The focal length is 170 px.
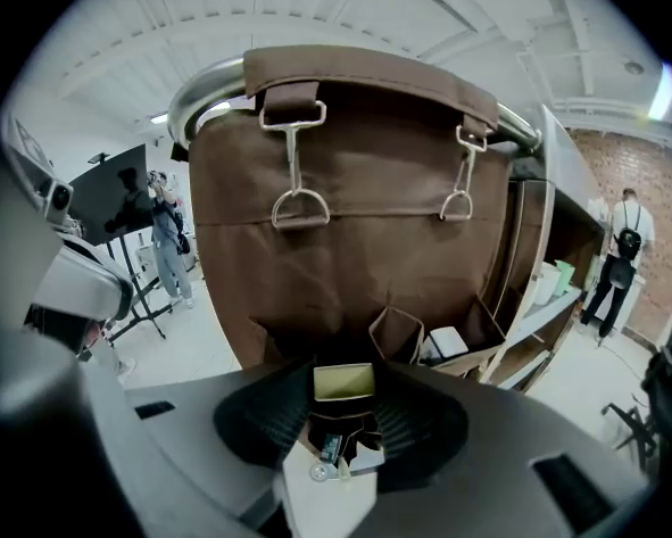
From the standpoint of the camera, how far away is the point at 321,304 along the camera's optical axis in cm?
12.6

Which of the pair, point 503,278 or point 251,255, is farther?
point 503,278

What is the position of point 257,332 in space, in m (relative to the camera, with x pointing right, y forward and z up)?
(-0.068, 0.136, -0.055)

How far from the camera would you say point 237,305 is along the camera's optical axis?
0.430 ft

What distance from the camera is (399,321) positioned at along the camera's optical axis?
13.2 cm

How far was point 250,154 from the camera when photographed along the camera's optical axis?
0.077m

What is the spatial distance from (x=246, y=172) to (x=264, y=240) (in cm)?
4.1

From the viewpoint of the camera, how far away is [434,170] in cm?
8.9

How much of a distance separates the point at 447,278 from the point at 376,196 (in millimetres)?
97

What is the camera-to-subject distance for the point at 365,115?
7.1 cm

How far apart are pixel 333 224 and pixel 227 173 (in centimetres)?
7.1

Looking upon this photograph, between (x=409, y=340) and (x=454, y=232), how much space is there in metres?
0.096

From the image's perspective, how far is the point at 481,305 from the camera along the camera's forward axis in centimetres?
14.4

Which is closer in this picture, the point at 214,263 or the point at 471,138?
the point at 471,138

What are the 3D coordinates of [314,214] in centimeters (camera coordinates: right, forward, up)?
(-1.2, 8.8, 2.9)

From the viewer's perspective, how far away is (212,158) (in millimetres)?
84

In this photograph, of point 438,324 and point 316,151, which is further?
point 438,324
